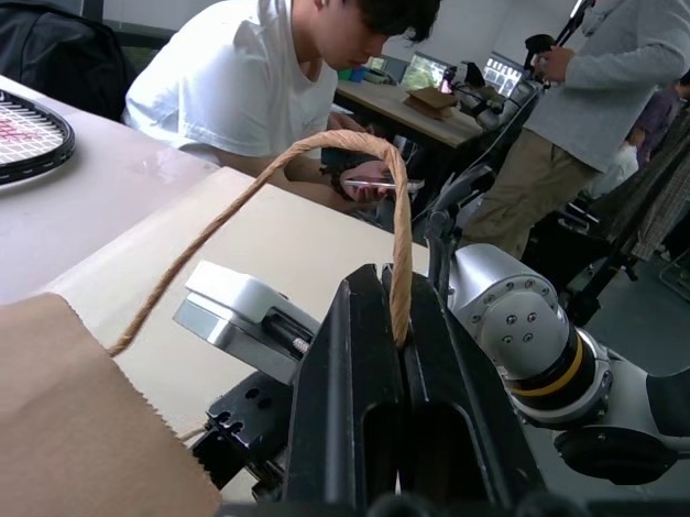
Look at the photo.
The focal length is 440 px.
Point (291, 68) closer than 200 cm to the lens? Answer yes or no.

Yes.

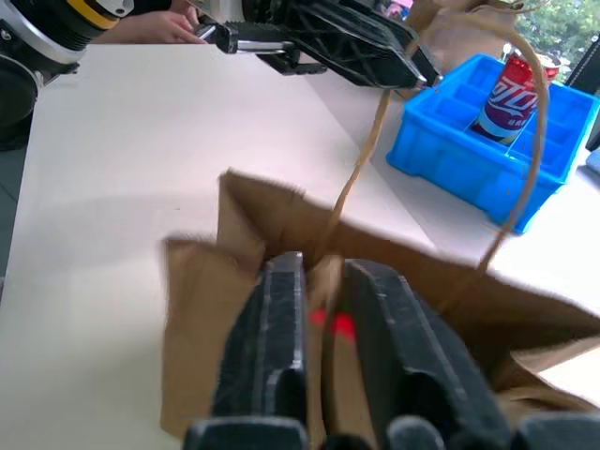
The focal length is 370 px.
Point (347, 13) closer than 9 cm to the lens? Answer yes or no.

No.

